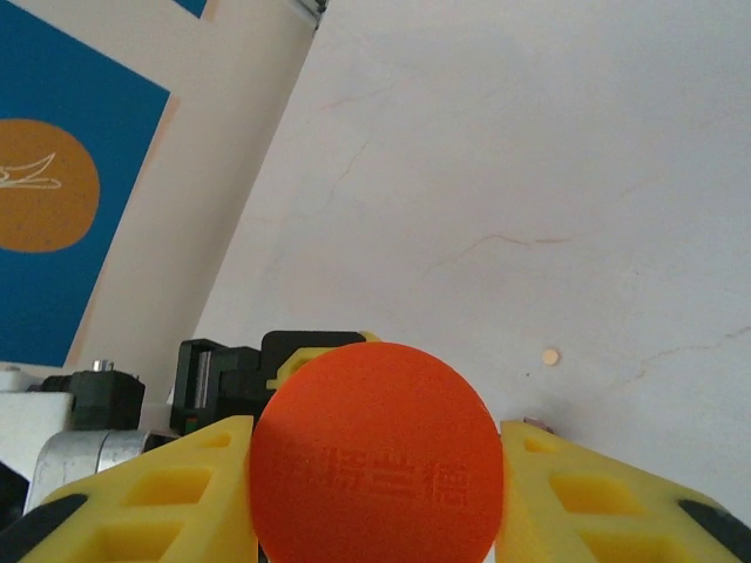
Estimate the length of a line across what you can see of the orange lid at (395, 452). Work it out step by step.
Physical size ≈ 4.3 cm
Opposite edges: (251, 452), (501, 452)
Apparent size = 501 - 251 = 250 px
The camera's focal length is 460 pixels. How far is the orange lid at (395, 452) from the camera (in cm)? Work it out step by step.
Distance from the camera = focal length × physical size / apparent size = 460 × 4.3 / 250 = 7.9 cm
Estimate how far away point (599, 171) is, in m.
0.344
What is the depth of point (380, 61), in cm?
55.3
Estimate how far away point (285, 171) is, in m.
0.628
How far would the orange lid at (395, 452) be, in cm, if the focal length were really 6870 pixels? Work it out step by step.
Distance from the camera = focal length × physical size / apparent size = 6870 × 4.3 / 250 = 118.2 cm
